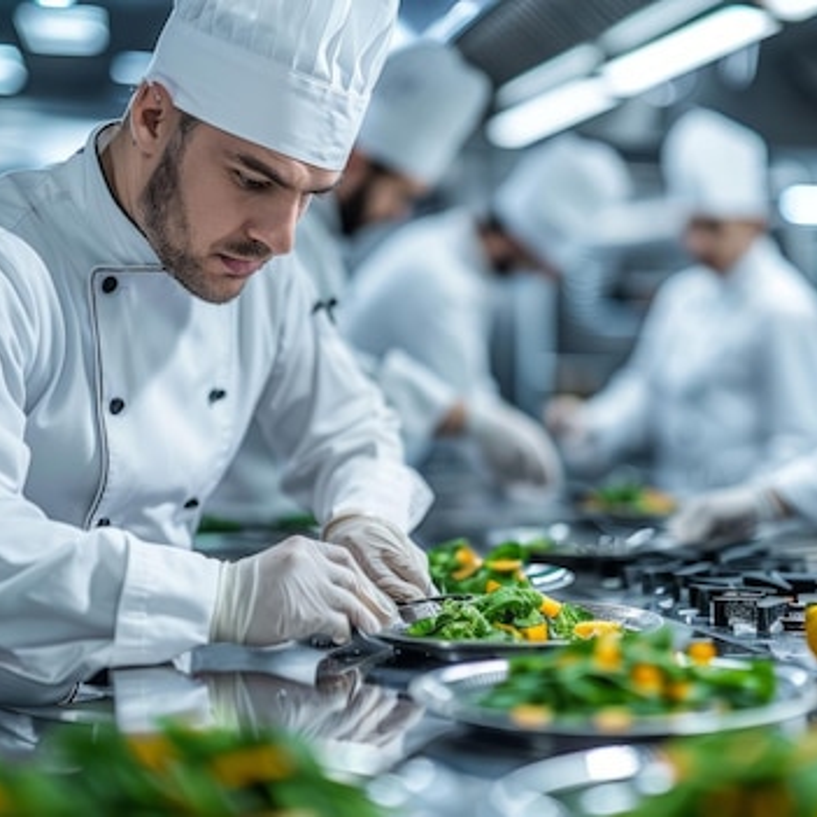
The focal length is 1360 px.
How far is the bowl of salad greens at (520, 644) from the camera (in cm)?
178.7
